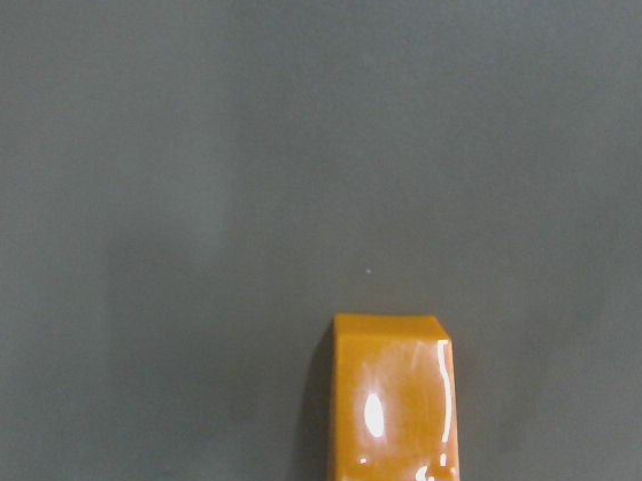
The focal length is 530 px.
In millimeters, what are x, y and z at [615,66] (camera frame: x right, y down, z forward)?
(86, -51, 152)

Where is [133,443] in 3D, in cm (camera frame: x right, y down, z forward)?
(-5.9, 6.4, 17.0)

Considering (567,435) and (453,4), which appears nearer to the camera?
(453,4)

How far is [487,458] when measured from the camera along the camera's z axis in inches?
6.84

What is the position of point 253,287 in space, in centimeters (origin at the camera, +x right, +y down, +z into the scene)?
(-2.1, 1.4, 16.2)

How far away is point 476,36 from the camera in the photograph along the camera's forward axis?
15.0 centimetres

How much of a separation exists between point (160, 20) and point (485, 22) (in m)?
0.092

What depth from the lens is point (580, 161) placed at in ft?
0.514

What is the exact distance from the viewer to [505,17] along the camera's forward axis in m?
0.149

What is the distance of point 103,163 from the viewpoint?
15.4cm

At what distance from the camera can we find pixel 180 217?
158 mm

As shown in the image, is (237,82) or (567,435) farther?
(567,435)

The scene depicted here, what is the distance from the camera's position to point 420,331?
15.3 centimetres

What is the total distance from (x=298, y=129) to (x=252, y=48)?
0.026 m

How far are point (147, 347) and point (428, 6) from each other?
0.428ft

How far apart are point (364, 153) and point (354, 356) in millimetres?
58

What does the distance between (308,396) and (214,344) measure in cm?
3.4

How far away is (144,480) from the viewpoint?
17.2 cm

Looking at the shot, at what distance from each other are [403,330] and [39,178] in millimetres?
114

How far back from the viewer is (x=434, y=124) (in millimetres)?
154

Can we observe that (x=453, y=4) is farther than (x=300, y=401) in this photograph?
No
